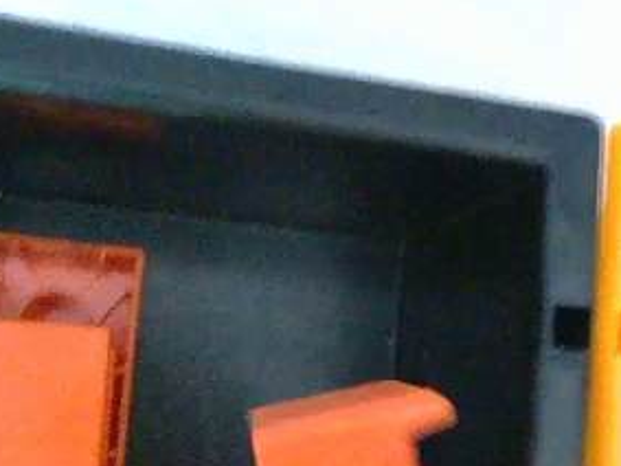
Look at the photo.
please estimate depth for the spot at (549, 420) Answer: 12.7 centimeters
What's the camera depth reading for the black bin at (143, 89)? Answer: 12.5 centimeters
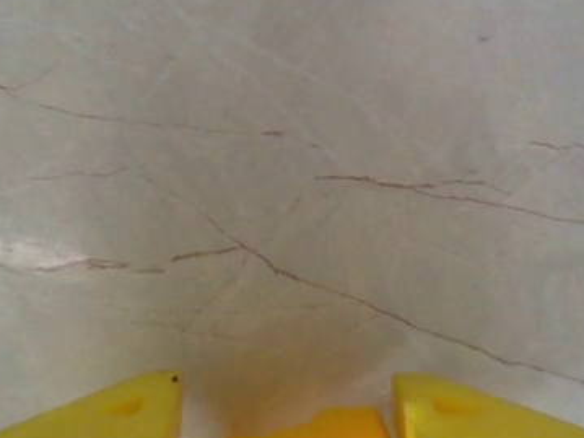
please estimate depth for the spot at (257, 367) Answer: 9.9 centimeters
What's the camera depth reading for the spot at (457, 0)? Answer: 7.6 centimeters
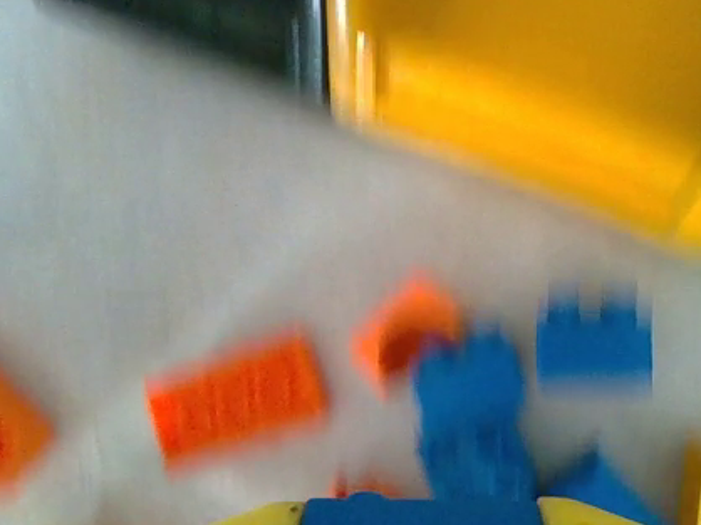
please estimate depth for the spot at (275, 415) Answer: 22.9 centimeters
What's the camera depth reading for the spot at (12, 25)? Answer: 28.7 centimeters
